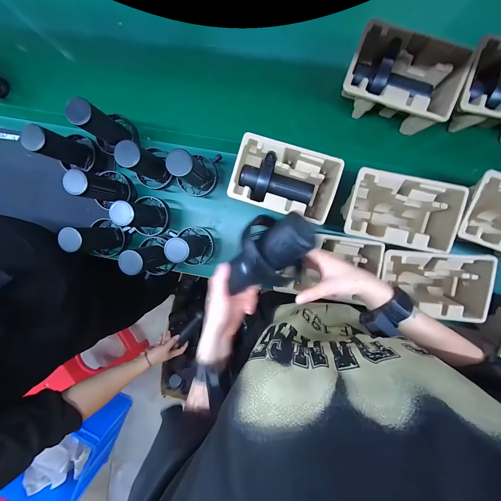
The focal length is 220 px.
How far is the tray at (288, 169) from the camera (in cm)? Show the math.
Edge pixels: (234, 164), (335, 194)
Physical size ≈ 25.1 cm
Apparent size = √((335 − 234)² + (194 − 164)²) = 105 px
Distance from the camera = focal length × physical size / apparent size = 220 × 25.1 / 105 = 52.6 cm
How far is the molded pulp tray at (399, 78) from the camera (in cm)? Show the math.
Edge pixels: (350, 62), (458, 97)
Physical size ≈ 25.2 cm
Apparent size = √((458 − 350)² + (97 − 62)²) = 114 px
Distance from the camera = focal length × physical size / apparent size = 220 × 25.2 / 114 = 48.6 cm
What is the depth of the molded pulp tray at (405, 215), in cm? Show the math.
Edge pixels: (347, 199), (460, 222)
Physical size ≈ 26.6 cm
Apparent size = √((460 − 347)² + (222 − 199)²) = 115 px
Distance from the camera = focal length × physical size / apparent size = 220 × 26.6 / 115 = 50.9 cm
